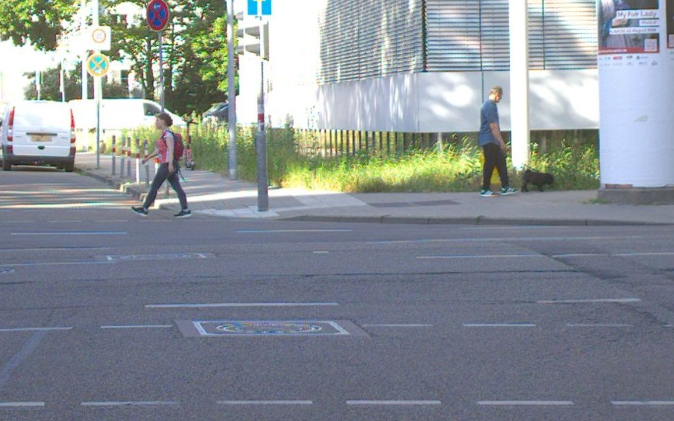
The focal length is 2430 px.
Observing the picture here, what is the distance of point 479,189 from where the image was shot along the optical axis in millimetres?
40354

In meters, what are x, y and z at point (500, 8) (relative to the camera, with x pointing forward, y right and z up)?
(47.09, 3.19, 3.91)

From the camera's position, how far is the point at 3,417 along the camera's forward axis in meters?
12.4

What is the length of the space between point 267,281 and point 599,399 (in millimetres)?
8177

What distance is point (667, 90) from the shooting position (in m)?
36.1

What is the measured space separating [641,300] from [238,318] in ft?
11.3

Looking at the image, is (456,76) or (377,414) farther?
(456,76)

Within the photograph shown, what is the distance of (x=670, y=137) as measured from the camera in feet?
118

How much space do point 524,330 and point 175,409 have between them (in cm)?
469

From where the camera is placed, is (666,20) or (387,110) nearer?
(666,20)

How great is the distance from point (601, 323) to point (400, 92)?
117ft

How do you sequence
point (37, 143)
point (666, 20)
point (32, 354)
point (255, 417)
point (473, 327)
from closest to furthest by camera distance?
1. point (255, 417)
2. point (32, 354)
3. point (473, 327)
4. point (666, 20)
5. point (37, 143)

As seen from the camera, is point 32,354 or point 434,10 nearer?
point 32,354

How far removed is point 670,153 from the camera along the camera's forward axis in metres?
36.1

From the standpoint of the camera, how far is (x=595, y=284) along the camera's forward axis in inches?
806

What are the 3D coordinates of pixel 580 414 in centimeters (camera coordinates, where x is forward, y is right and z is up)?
(1254, 126, -105)

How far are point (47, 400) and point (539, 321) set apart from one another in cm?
540

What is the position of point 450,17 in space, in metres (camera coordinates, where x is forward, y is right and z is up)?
(46.92, 2.20, 3.72)

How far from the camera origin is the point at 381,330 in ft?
55.1

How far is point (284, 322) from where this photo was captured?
56.7 ft

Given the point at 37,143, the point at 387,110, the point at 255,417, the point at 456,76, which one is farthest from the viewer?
the point at 37,143

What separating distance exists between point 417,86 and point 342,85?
13.5 metres

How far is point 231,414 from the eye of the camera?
40.7 feet
